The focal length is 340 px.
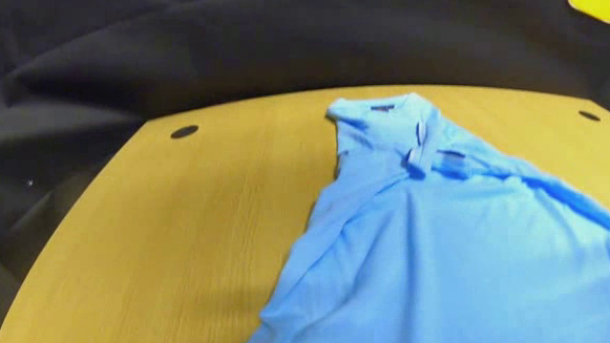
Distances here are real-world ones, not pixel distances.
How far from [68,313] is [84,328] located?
0.04 meters

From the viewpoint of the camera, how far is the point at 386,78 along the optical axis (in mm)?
681

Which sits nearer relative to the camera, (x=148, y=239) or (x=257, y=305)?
(x=257, y=305)

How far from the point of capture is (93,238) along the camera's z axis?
0.36 meters

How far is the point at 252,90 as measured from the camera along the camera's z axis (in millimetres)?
689

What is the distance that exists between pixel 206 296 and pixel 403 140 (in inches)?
12.48

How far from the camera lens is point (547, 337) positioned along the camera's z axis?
163 mm

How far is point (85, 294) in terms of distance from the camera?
27.3 cm

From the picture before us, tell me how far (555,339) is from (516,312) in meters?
0.04

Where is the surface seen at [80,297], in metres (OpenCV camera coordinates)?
(-0.239, 0.129, 0.271)

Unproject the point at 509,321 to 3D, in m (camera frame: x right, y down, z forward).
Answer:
(0.147, 0.111, 0.182)

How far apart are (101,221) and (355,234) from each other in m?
0.34

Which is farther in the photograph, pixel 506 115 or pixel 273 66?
pixel 273 66

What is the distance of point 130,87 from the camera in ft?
2.06

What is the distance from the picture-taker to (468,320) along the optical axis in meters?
0.19

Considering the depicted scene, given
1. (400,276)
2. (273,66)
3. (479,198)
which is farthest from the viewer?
(273,66)

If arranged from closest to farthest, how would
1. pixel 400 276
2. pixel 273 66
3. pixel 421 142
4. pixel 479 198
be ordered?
pixel 400 276 < pixel 479 198 < pixel 421 142 < pixel 273 66

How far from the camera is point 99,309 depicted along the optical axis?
252mm

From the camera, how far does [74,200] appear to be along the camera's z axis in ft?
2.15

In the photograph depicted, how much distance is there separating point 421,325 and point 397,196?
0.524ft

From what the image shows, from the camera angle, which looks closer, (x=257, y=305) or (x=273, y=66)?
(x=257, y=305)

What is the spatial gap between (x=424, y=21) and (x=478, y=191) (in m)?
0.45

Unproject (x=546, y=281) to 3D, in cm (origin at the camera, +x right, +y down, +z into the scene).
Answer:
(19.6, 8.6, 20.6)
